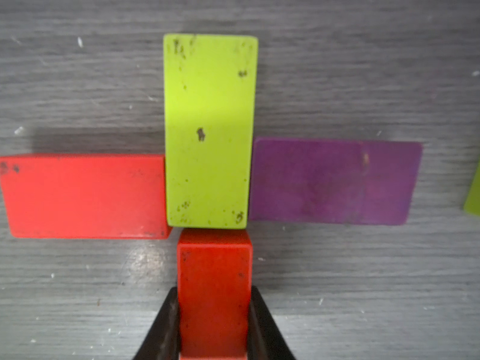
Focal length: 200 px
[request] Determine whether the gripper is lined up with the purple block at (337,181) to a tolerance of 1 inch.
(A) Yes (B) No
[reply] B
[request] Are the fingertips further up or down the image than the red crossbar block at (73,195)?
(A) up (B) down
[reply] B
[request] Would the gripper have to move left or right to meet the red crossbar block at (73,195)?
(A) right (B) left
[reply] B
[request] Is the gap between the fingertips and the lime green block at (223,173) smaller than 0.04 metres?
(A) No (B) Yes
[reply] A
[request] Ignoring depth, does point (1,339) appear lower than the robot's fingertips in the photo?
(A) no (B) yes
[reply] B
